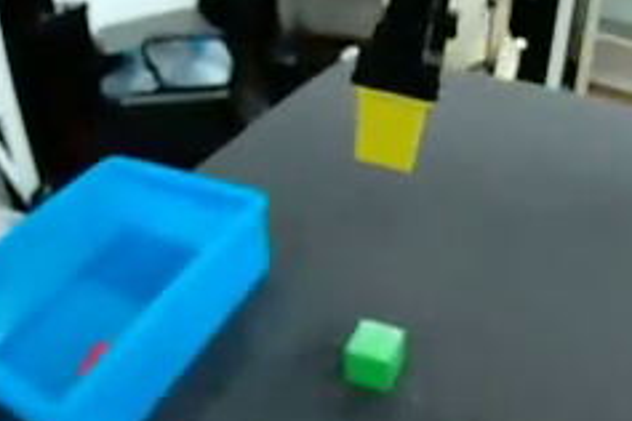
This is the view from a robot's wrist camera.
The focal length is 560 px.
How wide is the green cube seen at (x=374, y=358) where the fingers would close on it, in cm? 4.1cm
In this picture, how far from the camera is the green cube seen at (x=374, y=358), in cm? 34.7cm
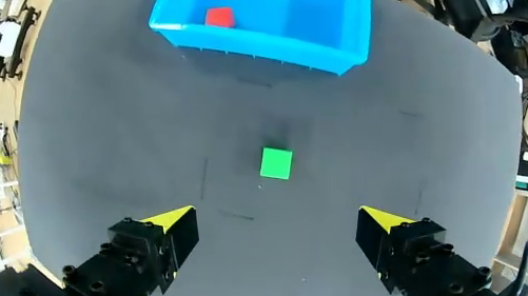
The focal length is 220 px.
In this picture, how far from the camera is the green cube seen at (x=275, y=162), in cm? 22.6cm
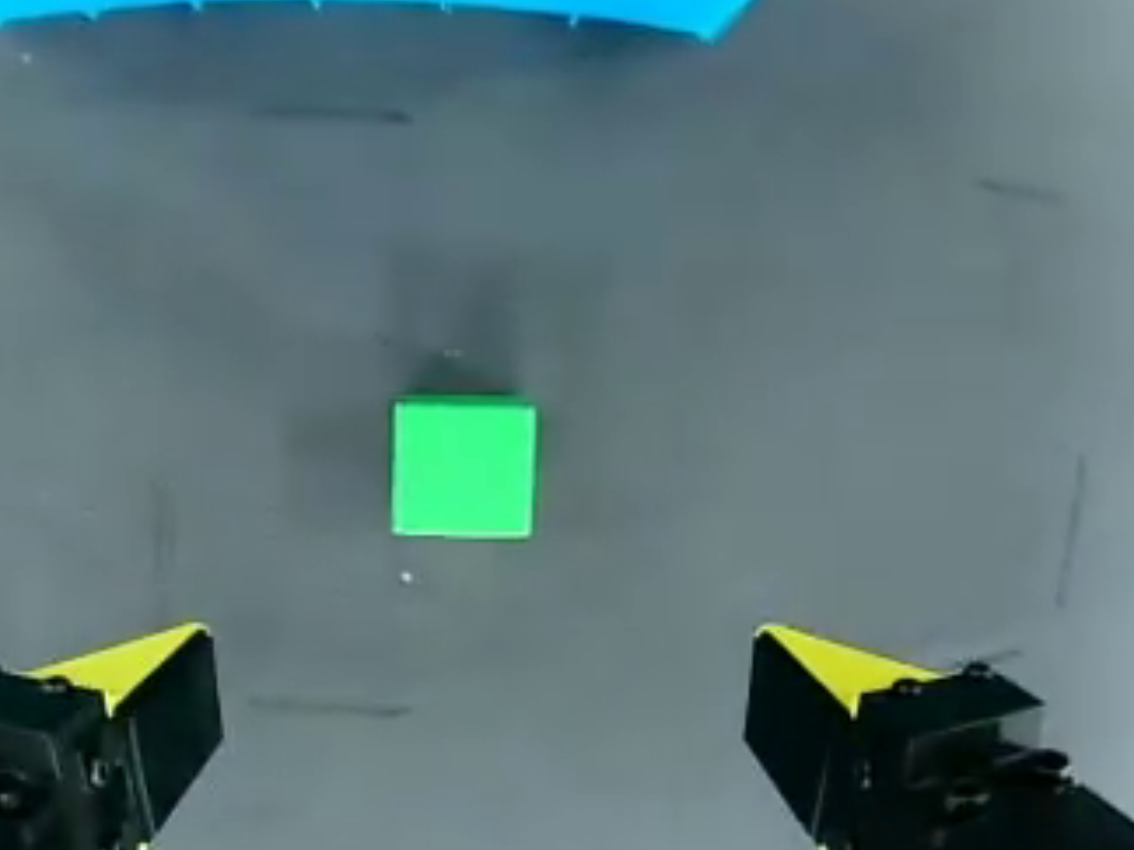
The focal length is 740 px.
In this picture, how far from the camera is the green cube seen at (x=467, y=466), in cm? 15.6cm
